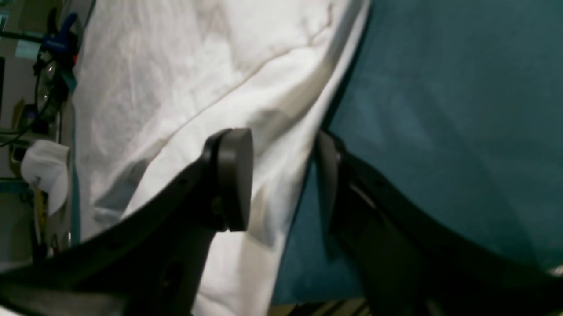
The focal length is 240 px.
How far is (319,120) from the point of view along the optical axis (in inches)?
5.75

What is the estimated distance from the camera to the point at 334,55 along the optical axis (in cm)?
14.8

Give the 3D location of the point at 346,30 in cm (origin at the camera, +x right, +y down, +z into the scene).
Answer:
(3.9, -7.7, 14.5)

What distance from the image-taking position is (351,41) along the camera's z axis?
0.15m

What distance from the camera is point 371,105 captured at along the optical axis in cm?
14.4

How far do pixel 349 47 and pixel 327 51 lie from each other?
0.047 feet

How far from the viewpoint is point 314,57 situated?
0.15 m

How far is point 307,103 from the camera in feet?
0.48

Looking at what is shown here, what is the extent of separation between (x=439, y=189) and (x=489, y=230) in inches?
0.97

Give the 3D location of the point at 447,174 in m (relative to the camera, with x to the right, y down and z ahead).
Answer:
(0.080, 0.008, 0.116)

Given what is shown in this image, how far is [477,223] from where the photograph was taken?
107mm

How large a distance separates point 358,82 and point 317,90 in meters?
0.03

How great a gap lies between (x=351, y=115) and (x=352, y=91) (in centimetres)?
1.5

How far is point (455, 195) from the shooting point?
4.45 inches

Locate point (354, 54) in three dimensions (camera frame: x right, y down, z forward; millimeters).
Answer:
(46, -65, 151)

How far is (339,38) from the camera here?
5.74 inches
